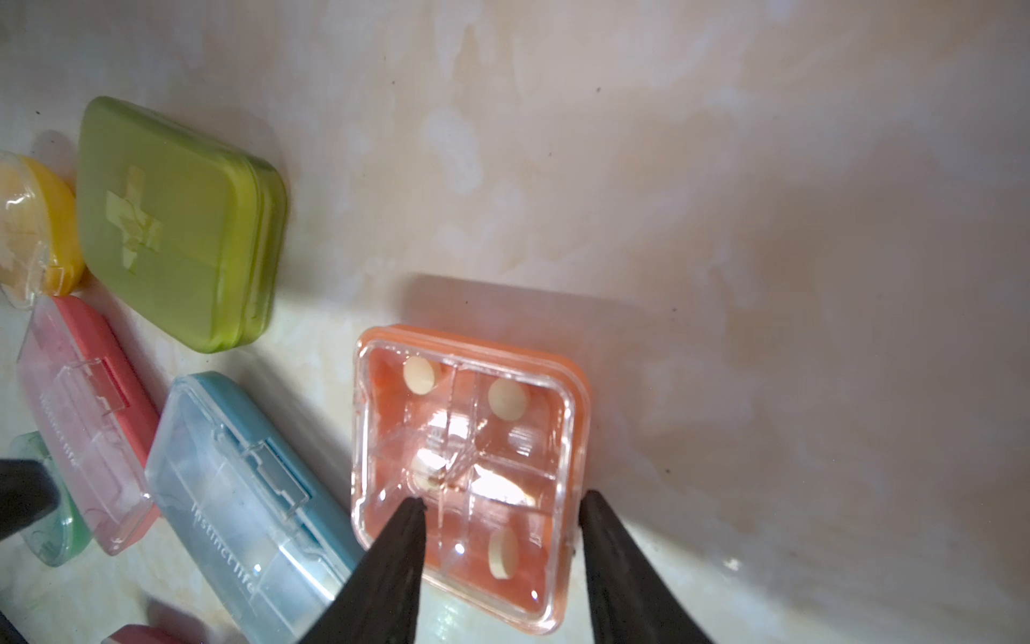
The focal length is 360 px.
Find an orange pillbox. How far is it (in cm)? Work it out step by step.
Location: (468, 474)
Opposite edges: (447, 590), (480, 340)
Size in pixels = sqrt((480 - 447)^2 + (590 - 340)^2) = 252 px
True size ≈ 6.4 cm
Depth = focal length * true size / size in pixels = 360 * 6.4 / 252 = 9.1 cm
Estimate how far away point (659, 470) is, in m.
0.101
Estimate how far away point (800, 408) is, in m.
0.087
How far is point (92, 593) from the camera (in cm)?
24.0
